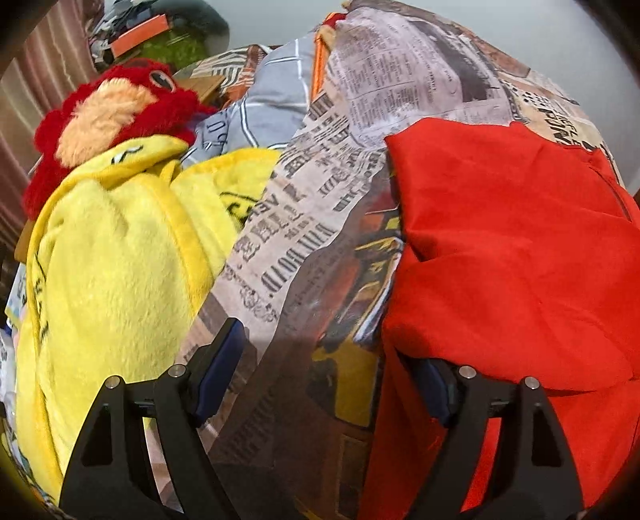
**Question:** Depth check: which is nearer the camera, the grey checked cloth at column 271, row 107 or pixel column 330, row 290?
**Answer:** pixel column 330, row 290

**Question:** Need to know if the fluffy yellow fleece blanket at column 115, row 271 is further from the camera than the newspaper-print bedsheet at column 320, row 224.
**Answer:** No.

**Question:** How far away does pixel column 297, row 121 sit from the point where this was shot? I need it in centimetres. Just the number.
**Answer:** 22.6

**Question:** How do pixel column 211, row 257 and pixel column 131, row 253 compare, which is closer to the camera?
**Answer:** pixel column 131, row 253

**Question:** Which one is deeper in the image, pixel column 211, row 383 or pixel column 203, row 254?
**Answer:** pixel column 203, row 254

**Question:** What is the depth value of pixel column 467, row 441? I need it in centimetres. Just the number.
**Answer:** 4.2

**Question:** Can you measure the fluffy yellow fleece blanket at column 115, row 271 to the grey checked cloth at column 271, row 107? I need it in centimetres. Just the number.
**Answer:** 21.8

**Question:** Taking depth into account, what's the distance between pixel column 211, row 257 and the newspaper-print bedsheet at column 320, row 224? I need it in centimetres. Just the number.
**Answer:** 7.7

